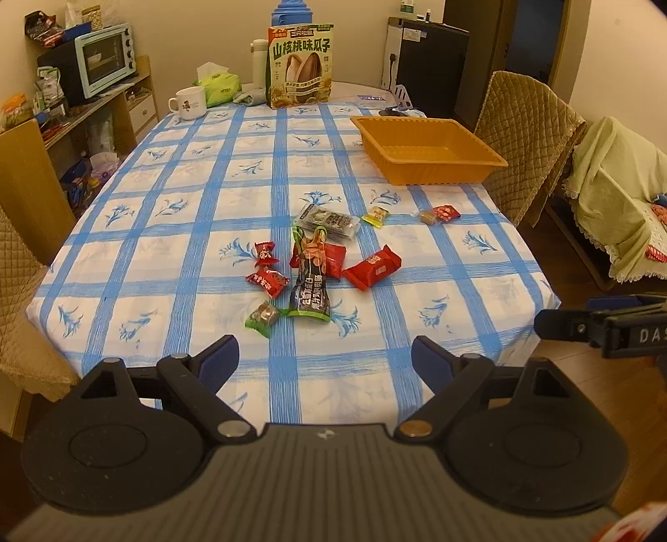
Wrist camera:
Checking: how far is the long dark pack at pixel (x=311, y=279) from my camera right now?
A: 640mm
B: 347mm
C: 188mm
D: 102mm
B: 347mm
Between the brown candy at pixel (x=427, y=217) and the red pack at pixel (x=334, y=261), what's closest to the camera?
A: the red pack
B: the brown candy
A: the red pack
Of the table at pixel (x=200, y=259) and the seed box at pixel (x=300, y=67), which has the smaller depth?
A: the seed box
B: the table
B: the table
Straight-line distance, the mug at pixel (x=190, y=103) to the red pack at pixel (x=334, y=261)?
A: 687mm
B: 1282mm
A: 687mm
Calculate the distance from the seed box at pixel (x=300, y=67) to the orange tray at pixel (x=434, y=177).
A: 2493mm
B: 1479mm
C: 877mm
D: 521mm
D: 521mm
